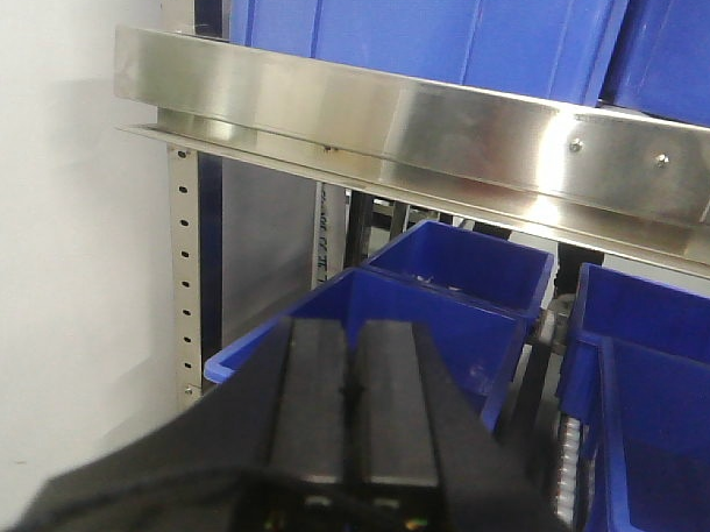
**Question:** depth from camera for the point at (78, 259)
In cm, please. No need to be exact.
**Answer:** Somewhere near 71 cm.

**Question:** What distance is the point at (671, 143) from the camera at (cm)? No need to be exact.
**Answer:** 41 cm from the camera.

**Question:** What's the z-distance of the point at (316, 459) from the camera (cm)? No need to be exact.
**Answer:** 8 cm from the camera.

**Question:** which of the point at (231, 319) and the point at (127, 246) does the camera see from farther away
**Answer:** That's the point at (231, 319).

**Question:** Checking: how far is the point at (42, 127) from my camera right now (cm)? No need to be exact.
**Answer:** Its depth is about 62 cm.

